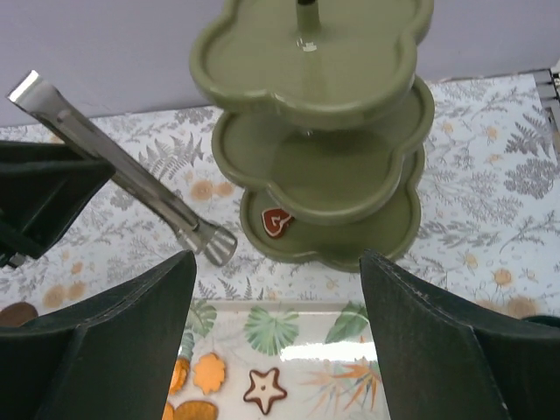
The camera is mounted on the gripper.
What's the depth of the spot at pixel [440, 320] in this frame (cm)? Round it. About 8 cm.
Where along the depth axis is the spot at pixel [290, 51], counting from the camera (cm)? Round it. About 28 cm.
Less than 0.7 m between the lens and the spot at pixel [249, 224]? Yes.
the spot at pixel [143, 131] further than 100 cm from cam No.
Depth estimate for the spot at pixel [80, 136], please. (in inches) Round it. About 10 in.
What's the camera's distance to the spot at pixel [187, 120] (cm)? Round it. About 64 cm.
